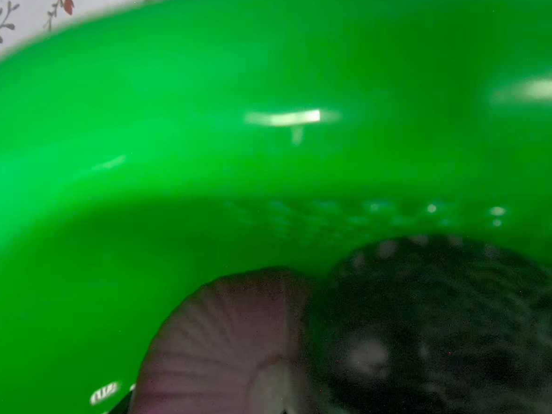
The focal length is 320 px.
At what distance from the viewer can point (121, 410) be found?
0.260 ft

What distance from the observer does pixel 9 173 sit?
0.040m

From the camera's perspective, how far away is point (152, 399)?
0.067 meters

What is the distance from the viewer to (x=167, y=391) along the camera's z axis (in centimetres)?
6.7

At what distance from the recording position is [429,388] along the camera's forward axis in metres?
0.047

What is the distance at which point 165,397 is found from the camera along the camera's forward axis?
0.219 ft
